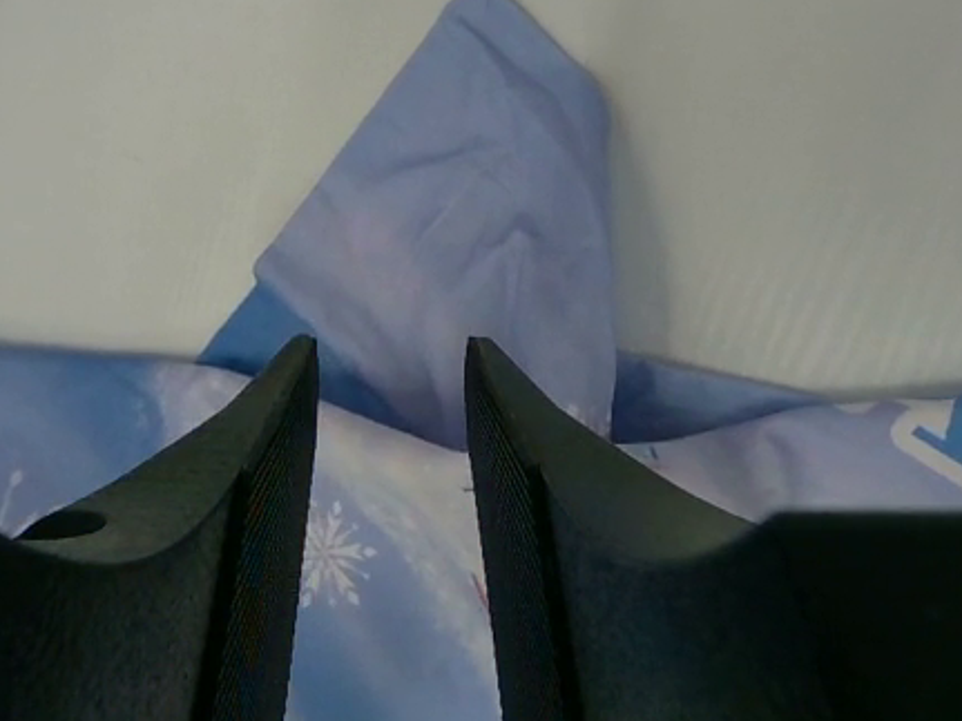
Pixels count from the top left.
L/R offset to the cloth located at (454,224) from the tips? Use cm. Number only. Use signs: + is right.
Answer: 2.0
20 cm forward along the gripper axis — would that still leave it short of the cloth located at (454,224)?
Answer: no
